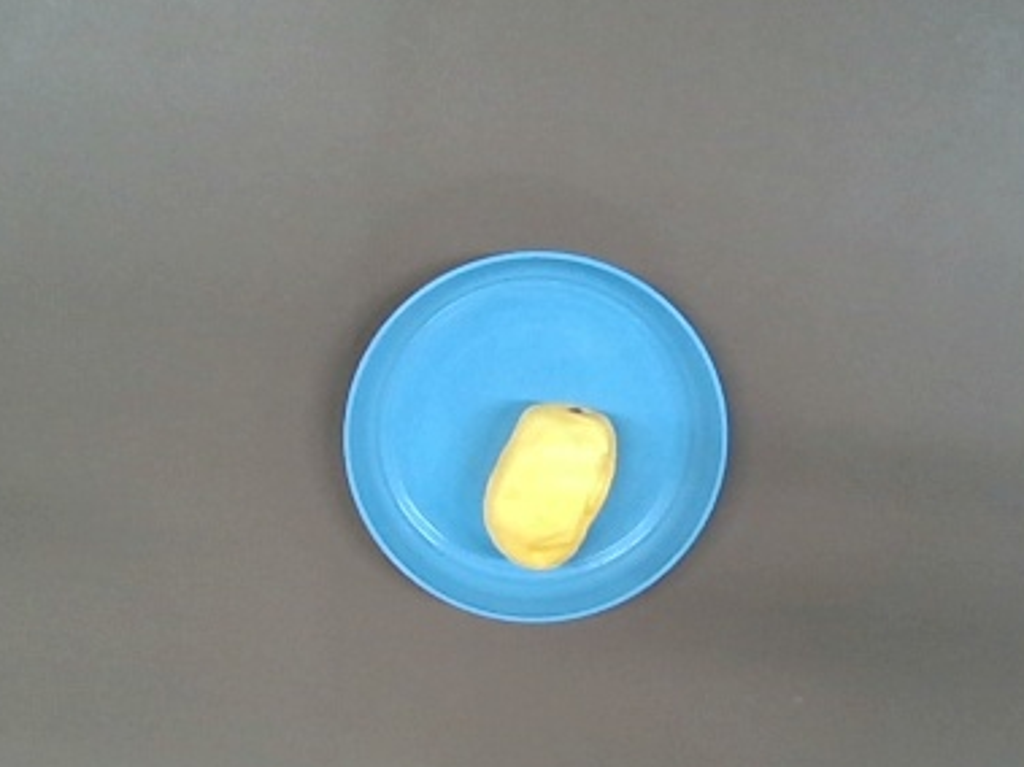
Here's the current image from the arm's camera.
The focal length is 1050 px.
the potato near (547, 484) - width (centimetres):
5.7
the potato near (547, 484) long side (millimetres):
87
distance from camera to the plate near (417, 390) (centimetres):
54.8
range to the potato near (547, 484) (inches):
20.4
